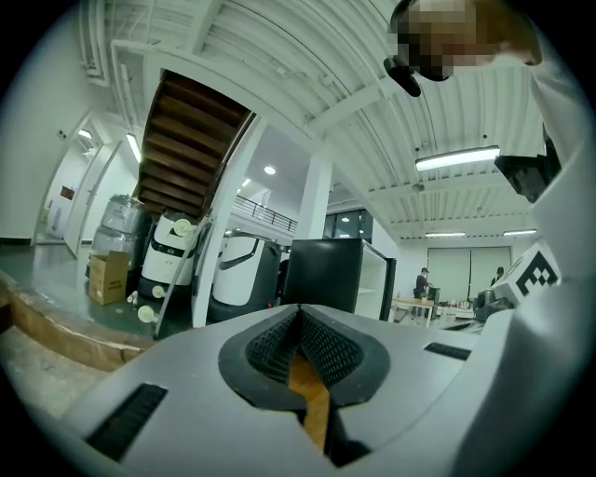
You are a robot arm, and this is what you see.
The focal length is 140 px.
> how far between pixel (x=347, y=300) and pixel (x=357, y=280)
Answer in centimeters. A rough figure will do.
10
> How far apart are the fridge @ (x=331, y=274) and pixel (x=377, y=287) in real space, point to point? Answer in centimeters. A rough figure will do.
59
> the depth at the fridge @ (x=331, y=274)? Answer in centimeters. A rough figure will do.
69
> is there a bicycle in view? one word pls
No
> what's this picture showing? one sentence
A fisheye view over a grey gripper with dark textured fingers, looking into a large white indoor workspace with stairs, machines and people in the background.
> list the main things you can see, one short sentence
A gripper, a wooden staircase, white-and-black machines, a cardboard box, a black cabinet-like unit, ceiling lights and people.
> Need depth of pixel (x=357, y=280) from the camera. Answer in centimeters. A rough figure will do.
60
